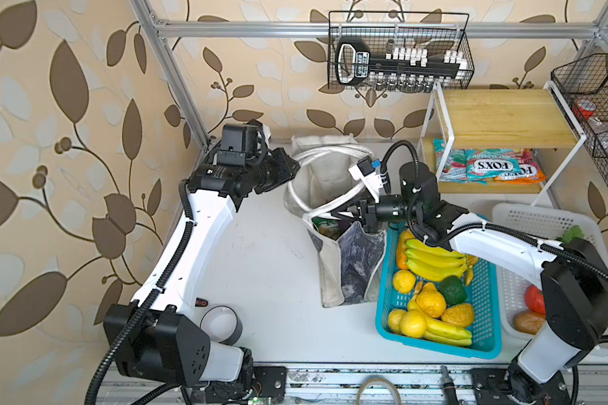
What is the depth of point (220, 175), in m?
0.54
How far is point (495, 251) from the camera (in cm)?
55.1
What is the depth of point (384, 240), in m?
0.71
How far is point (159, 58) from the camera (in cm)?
98.1
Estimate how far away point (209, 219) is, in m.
0.49
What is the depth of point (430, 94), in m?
0.91
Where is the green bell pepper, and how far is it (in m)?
(452, 287), 0.833 m
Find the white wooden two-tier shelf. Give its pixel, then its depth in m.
(497, 119), 0.811 m
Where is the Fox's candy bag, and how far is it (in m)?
(482, 166), 0.885 m
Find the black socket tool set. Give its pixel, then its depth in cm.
(393, 68), 86.7 cm
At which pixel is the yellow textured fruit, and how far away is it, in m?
(428, 297), 0.821 m
